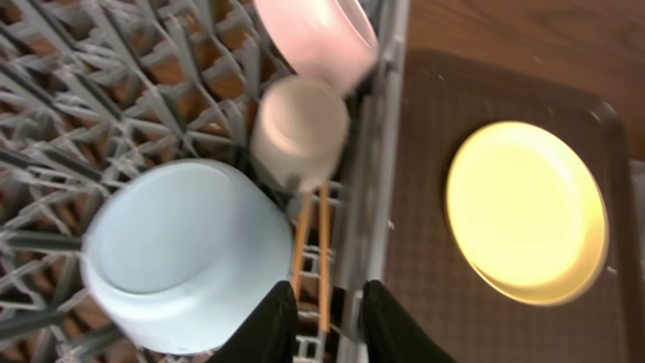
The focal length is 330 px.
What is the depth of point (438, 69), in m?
0.373
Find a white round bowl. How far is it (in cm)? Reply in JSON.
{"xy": [317, 36], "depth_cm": 23.9}
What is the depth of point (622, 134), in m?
0.394
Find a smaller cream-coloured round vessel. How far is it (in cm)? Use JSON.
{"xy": [300, 131], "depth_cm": 21.2}
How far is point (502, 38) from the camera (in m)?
0.408
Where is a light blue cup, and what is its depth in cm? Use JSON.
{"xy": [181, 256], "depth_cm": 16.8}
